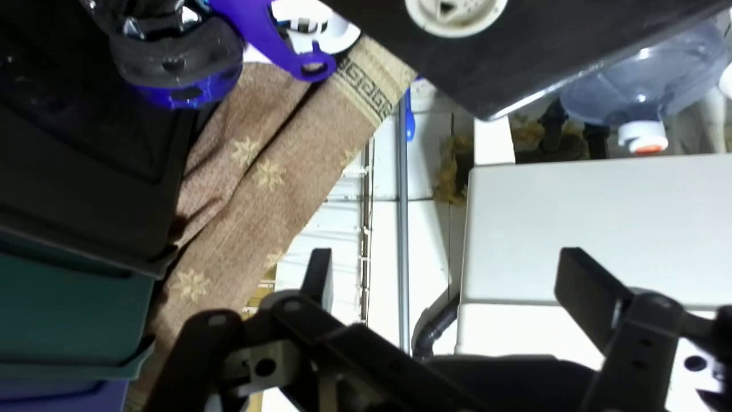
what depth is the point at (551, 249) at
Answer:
It's about 64.5 centimeters away.
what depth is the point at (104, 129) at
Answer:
It's about 72.6 centimeters away.
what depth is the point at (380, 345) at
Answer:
It's about 9.1 centimeters away.
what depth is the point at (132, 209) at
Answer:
It's about 76.0 centimeters away.
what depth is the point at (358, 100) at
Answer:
It's about 95.6 centimeters away.
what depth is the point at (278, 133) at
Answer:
It's about 94.8 centimeters away.
